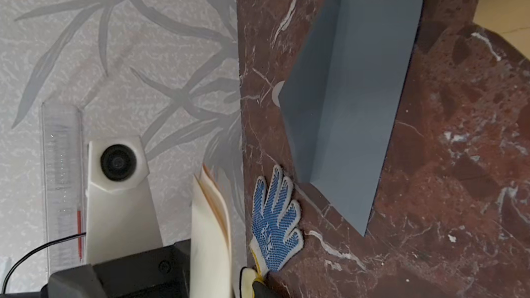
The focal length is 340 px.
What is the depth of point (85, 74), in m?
0.674
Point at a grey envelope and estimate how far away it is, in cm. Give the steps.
Position in the image: (339, 97)
Opposite edges: (283, 86), (395, 114)
Size in pixels = sqrt((395 - 283)^2 + (114 - 86)^2) = 115 px
Actual size: about 12.5 cm
Depth = focal length * actual size / size in pixels = 340 * 12.5 / 115 = 37.0 cm
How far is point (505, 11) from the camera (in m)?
0.204
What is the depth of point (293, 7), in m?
0.470
